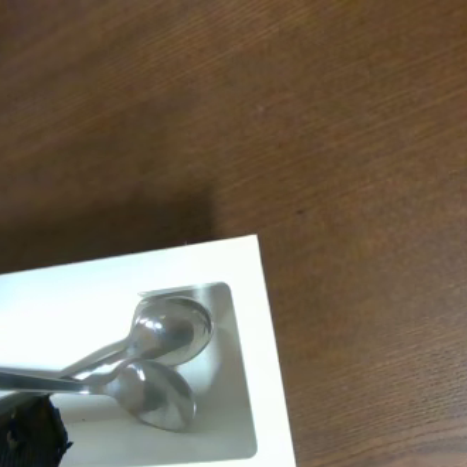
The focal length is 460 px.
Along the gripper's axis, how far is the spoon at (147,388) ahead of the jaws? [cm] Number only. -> 14.4
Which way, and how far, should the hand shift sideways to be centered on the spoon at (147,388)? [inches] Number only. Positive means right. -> -3.0
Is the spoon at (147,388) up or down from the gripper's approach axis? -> down
